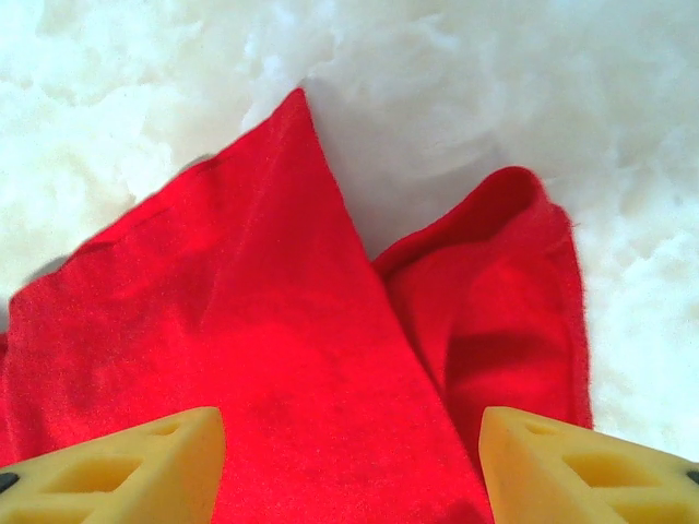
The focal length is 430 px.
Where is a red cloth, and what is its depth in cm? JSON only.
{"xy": [234, 295], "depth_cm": 14.1}
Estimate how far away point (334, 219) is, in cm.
14.1
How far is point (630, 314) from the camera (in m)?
0.156
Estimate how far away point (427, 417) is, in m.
0.132
